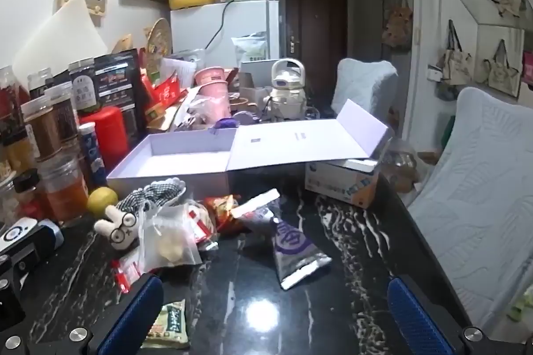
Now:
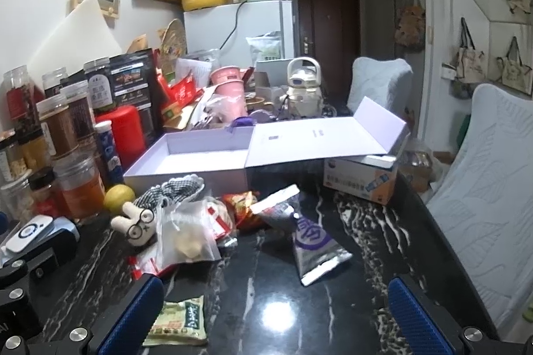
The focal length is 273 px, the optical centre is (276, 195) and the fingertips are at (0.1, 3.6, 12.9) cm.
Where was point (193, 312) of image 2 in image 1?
[175, 316]
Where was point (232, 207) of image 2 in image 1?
[213, 210]
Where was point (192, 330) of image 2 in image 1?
[174, 334]
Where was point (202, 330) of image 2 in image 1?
[184, 334]
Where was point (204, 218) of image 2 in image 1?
[185, 222]
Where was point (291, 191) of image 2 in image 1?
[271, 196]
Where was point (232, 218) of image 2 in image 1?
[213, 222]
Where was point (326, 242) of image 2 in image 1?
[305, 246]
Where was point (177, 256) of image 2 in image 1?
[158, 260]
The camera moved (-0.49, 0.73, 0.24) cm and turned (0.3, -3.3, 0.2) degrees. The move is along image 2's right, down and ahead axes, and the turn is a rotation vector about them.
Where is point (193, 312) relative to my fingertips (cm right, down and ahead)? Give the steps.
Same point in image 1: (175, 316)
Lens distortion: too large to triangulate
Estimated depth ≈ 24.9 cm
Right of the camera ≈ -8.4 cm
Down from the camera ≈ 11.9 cm
Offset = (right, down, depth) - fingertips = (-8.4, 11.9, 24.9) - (0.1, 3.6, 12.9) = (-8.5, 8.3, 12.0) cm
If I closed now, would that point be between the fingertips? no
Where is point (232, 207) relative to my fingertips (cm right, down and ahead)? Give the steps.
Same point in image 1: (213, 210)
Lens distortion: small
With the camera's turn undone = (213, 210) rotated by (-0.3, 3.3, -0.2) degrees = (229, 211)
Parallax in y = 211 - 207 = 4 px, too small to triangulate
Estimated depth ≈ 38.8 cm
Right of the camera = (x - centre x) × depth / focal length = (232 - 276) × 38.8 / 273 = -6.3 cm
Down from the camera = (y - centre y) × depth / focal length = (207 - 195) × 38.8 / 273 = 1.7 cm
Offset = (right, down, depth) - fingertips = (-6.3, 1.7, 38.8) - (0.1, 3.6, 12.9) = (-6.4, -1.9, 25.9) cm
If I closed now, would that point be between the fingertips? no
